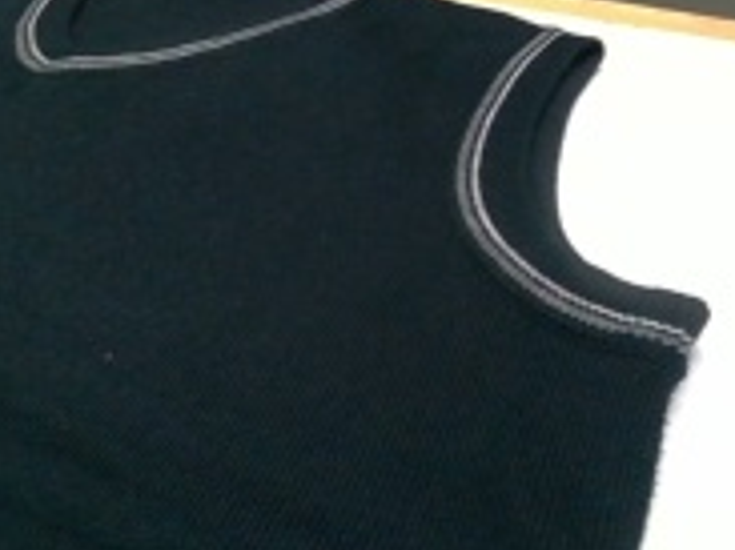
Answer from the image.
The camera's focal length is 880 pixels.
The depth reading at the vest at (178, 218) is 9.8 inches.
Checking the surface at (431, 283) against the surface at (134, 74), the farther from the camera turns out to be the surface at (134, 74).
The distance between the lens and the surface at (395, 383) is 7.9 inches.
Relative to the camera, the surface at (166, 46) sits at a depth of 14.3 inches.
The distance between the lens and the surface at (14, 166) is 10.5 inches.
